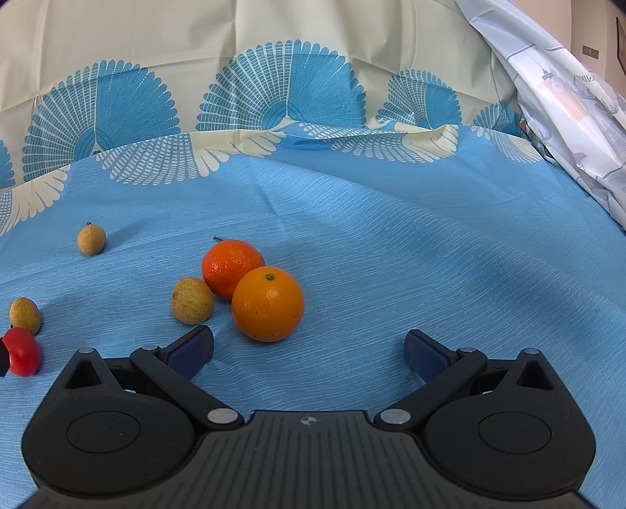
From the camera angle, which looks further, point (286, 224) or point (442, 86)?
point (442, 86)

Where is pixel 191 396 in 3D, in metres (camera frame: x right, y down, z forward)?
(-0.029, 0.033, 0.062)

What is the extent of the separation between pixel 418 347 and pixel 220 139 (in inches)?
13.26

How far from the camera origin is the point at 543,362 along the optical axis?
68 millimetres

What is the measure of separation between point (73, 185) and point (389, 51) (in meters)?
0.54

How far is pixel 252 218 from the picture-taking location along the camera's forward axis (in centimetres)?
22.8

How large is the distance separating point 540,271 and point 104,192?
414 mm

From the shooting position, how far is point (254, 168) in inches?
11.21

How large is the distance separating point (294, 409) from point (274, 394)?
0.037ft

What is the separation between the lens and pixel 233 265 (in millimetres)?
157

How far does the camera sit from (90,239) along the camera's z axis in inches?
7.15

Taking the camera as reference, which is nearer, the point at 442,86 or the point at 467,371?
the point at 467,371

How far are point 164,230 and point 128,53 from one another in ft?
1.03

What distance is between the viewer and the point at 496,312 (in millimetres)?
155

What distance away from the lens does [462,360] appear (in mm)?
79

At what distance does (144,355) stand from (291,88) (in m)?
0.42

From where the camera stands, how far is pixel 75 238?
0.21m

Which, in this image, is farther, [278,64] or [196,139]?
[278,64]

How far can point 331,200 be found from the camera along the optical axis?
23.3 cm

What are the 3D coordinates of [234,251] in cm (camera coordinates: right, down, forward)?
(-4.2, -0.6, 16.1)

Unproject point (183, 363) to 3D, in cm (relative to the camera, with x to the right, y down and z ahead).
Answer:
(-4.7, 3.8, 9.8)

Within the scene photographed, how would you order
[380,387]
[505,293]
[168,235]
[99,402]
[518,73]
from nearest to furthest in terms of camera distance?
1. [99,402]
2. [380,387]
3. [505,293]
4. [168,235]
5. [518,73]

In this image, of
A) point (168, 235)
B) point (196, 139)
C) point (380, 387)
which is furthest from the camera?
point (196, 139)
